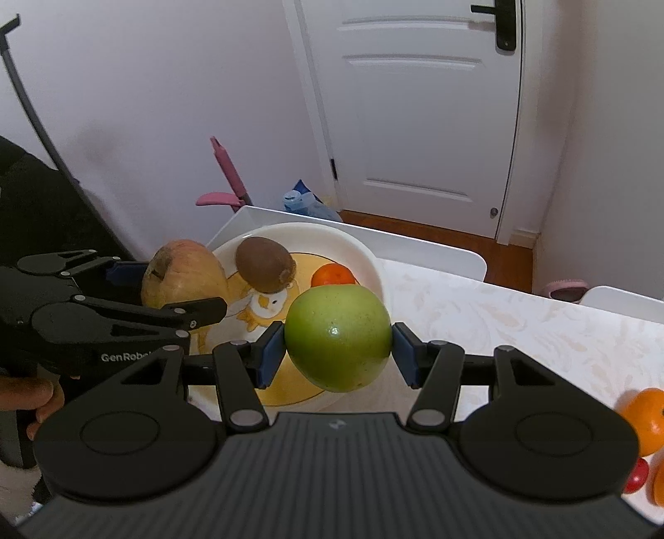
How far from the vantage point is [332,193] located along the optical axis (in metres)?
1.498

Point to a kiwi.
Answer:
(265,263)

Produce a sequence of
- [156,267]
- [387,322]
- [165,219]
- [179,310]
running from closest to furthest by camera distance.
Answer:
1. [387,322]
2. [179,310]
3. [156,267]
4. [165,219]

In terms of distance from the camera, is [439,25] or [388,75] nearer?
[439,25]

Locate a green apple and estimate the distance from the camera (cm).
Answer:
[337, 335], 11.9 cm

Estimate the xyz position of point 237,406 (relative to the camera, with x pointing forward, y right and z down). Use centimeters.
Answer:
(6.1, -2.2, 3.4)

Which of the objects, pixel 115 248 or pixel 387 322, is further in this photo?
pixel 115 248

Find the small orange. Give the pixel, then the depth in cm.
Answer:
[333,275], 26.3 cm

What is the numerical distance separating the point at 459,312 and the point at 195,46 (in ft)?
2.913

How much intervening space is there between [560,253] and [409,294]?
32.76 inches

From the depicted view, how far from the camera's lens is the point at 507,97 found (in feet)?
2.669

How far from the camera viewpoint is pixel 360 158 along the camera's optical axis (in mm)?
1293

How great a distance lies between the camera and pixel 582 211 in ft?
2.091

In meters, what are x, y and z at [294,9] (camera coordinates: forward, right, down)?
(0.865, -0.151, -0.903)

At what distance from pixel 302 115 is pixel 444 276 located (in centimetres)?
110.4

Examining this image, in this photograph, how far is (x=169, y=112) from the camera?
2.150 feet

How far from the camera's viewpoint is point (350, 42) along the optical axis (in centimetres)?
91.7

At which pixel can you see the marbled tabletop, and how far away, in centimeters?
(519, 328), 23.2 centimeters

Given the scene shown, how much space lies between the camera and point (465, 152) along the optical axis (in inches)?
41.32

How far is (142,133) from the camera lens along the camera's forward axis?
60.3 centimetres

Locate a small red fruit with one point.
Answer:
(636, 475)

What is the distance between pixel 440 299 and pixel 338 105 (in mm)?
1082
